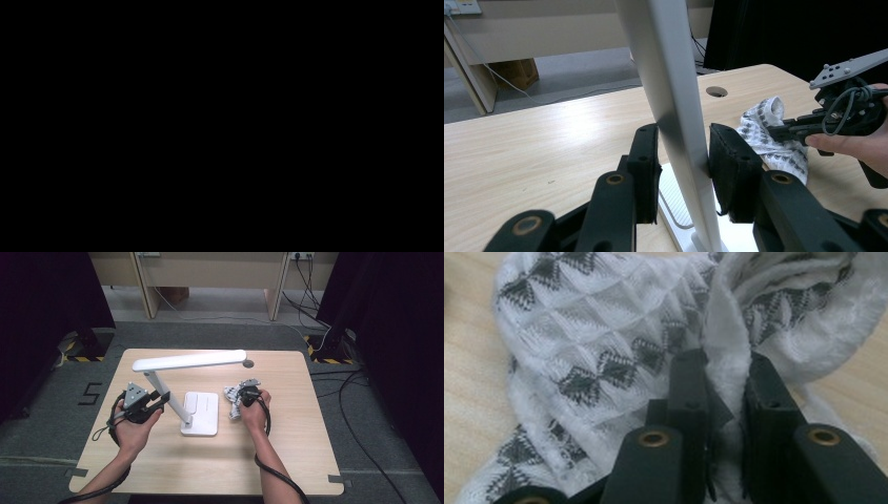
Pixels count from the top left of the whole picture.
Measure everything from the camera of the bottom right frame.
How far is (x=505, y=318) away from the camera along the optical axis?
94 mm

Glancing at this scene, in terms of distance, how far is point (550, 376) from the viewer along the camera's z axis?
9.2cm

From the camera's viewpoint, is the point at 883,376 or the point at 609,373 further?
the point at 883,376

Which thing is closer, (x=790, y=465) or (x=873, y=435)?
(x=790, y=465)

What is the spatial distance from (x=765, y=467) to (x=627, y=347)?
0.144 ft

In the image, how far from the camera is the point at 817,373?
0.304ft

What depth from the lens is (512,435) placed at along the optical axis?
97 millimetres

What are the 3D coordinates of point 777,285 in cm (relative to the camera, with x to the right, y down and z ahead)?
(2.8, -2.3, 8.9)

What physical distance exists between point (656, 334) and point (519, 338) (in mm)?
34

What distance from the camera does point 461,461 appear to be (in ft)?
0.38

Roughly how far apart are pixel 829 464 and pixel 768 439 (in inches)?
0.59

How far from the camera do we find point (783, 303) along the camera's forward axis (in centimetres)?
9.0

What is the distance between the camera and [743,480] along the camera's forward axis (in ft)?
0.28

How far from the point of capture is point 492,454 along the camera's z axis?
0.11 meters

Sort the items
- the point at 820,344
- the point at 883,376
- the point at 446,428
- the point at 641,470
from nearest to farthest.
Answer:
the point at 641,470
the point at 820,344
the point at 446,428
the point at 883,376

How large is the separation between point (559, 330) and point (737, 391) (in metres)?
0.05

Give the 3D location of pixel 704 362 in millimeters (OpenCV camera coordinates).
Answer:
(10, -4, 91)
